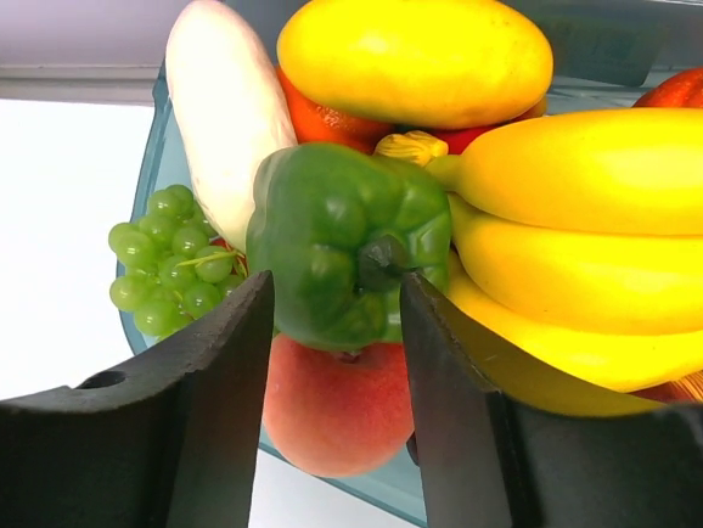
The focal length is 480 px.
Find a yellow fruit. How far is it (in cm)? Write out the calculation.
Location: (415, 55)
Endpoints: (280, 65), (554, 65)
Size in the image = 554 - 280 = 274 px
Physical size ≈ 12.2 cm
Distance = focal length · physical size / size in the image = 480 · 12.2 / 274 = 21.4 cm
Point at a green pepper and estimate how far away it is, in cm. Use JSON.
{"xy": [330, 237], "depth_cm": 16.0}
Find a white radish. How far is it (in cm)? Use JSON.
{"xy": [226, 110], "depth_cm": 23.3}
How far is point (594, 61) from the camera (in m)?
0.23
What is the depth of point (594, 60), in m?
0.23
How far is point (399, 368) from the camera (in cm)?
19.5
